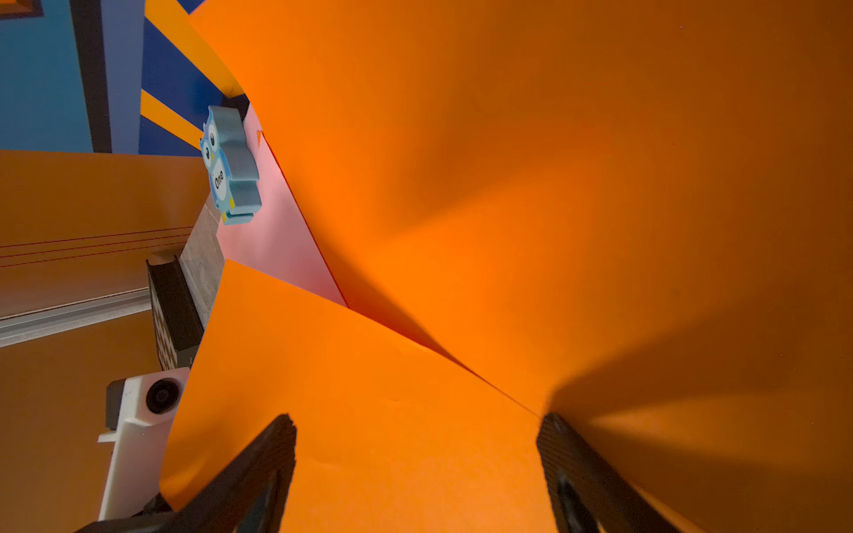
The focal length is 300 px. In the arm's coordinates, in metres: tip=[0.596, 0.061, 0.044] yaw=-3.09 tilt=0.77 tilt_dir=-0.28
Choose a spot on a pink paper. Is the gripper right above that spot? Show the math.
Pink paper: at (271, 245)
Spot straight below the gripper: (472, 384)
Offset right in the picture ≈ -0.178 m
Offset up in the picture ≈ 0.029 m
Picture right, in the arm's axes = (cos(yaw), sin(yaw)) = (cos(-3.09), sin(-3.09)) = (-0.999, -0.052)
Picture up, in the arm's axes = (-sin(yaw), cos(yaw)) = (0.052, -0.999)
Move = offset right · picture right + offset up · picture up = -0.178 · (-0.999, -0.052) + 0.029 · (0.052, -0.999) = (0.179, -0.020) m
Target = tip + move = (0.596, 0.061) + (0.179, -0.020) = (0.775, 0.041) m
Length of the move = √(0.179² + (-0.020)²) = 0.180 m
Lined up (within 0.02 m)? 0.180 ≥ 0.02, so no
